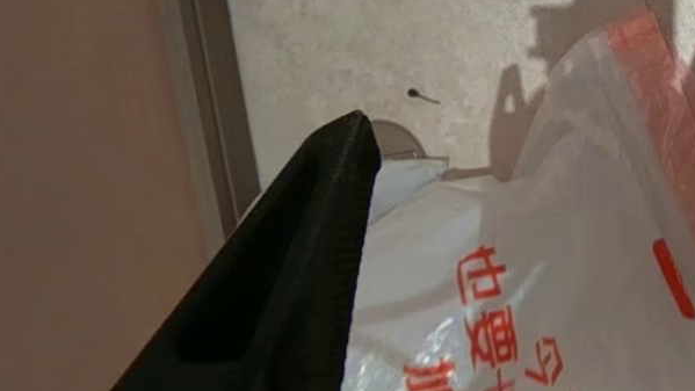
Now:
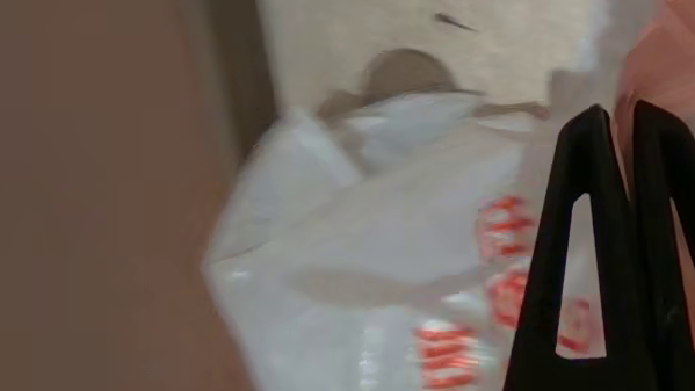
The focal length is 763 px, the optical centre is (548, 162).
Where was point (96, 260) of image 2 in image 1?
[91, 316]
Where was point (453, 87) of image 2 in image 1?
[423, 154]
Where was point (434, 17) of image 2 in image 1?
[406, 93]
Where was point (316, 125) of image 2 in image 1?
hidden
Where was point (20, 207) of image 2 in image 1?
[26, 266]
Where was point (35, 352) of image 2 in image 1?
out of view
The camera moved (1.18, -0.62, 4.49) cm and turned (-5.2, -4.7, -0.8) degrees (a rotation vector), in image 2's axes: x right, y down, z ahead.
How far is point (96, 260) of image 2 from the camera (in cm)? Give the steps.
In image 1: (91, 316)
Lens distortion: small
With the camera's turn undone = (91, 316) rotated by (5.2, 4.7, 0.8) degrees = (176, 234)
Shift in x = 176 − 96 = 80 px
Pixels from centre = 176 − 548 = -372 px
Depth = (focal length × move right − pixels from centre × move ahead) / shift = (763 × 1.18 − (-372) × 4.49) / 80 = (900.34 − (-1670.28)) / 80 = 2570.62 / 80 = 32.1 cm
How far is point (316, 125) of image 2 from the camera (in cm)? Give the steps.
In image 1: hidden, so can't triangulate
Depth by eye ≈ 34.4 cm
